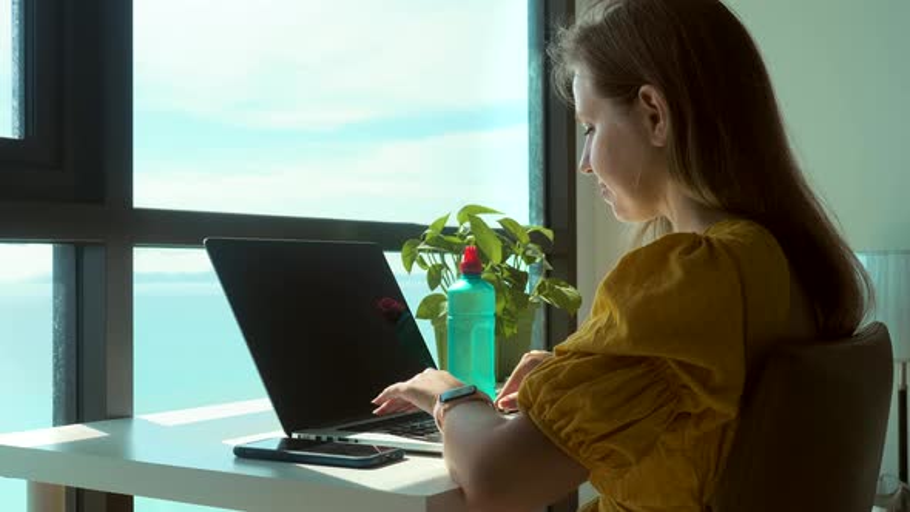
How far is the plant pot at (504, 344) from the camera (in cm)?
207.6
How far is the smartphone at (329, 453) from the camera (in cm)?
124.1
